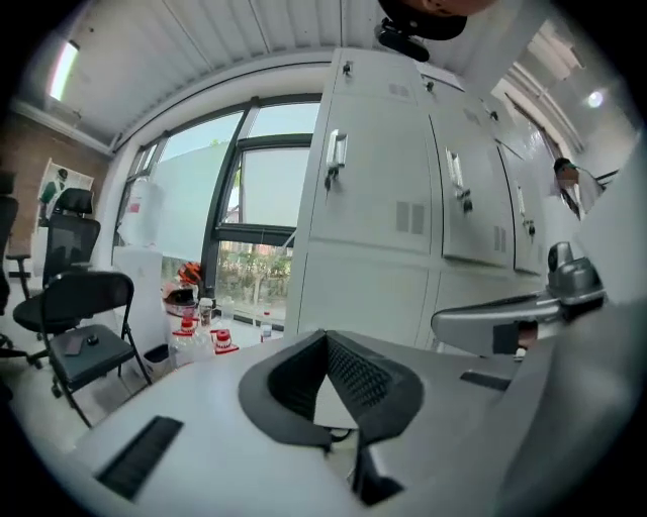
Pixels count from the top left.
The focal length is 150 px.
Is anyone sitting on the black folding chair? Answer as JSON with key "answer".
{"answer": "no"}

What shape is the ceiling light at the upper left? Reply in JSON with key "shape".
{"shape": "long thin bar"}

Does the gap between the lens and the spot at (384, 162) exceed 20 inches? (Y/N)
N

So which is further, the spot at (250, 288) or the lockers at (374, 201)?
the spot at (250, 288)

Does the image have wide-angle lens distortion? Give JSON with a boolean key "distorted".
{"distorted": true}

Camera-to-spot at (400, 317) range? (Unit: inches)
11.2 inches

